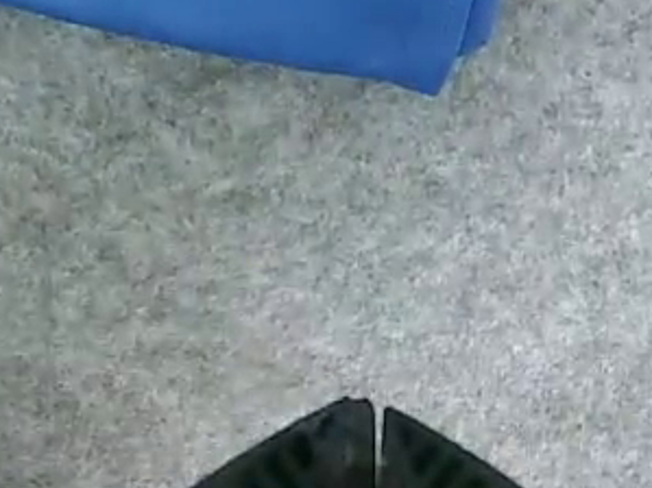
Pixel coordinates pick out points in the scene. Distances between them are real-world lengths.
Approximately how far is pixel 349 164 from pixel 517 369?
6.3 cm

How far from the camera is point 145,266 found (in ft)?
0.724

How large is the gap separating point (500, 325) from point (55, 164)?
0.104 meters

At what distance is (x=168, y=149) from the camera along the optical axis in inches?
8.46

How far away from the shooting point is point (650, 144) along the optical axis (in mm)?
217

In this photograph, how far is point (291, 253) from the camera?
0.221m

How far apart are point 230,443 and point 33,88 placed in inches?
3.50

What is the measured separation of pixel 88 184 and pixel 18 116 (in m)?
0.019

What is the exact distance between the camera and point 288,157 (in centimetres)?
21.6

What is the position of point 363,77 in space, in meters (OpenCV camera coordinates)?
(0.007, -0.033, 0.197)

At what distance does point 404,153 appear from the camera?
21.6 cm

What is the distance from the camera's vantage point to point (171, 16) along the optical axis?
18.8 centimetres

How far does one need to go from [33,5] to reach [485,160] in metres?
0.096

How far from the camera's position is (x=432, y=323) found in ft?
0.743

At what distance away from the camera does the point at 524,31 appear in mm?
211

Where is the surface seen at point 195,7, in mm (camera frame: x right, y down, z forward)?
(-24, -44, 187)

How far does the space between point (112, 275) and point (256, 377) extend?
0.039m

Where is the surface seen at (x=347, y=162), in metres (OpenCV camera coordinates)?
(0.005, -0.018, 0.217)
